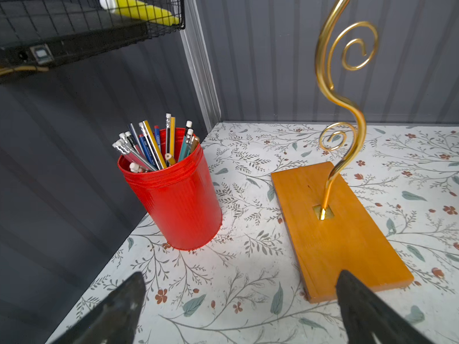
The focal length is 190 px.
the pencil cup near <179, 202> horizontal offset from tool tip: 7.7 cm left
